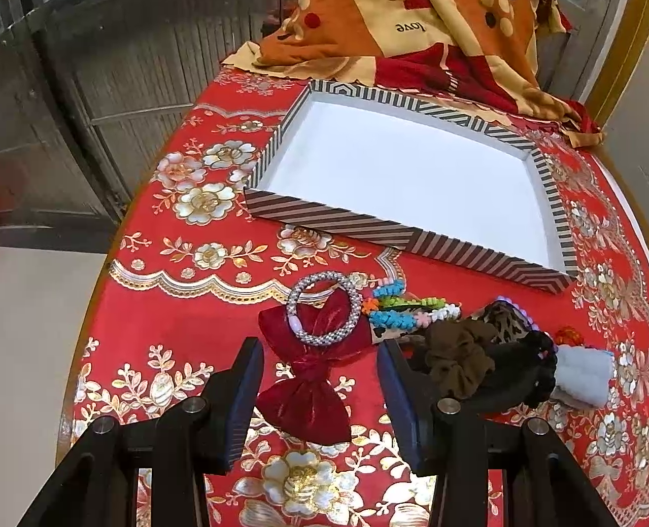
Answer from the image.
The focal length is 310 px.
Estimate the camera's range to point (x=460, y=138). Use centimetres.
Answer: 37.9
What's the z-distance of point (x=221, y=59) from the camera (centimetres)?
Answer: 66.4
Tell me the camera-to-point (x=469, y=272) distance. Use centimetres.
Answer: 26.7
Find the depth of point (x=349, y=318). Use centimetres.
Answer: 20.8
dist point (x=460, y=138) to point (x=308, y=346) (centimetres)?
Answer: 35.1
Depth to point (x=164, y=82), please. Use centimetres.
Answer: 70.5
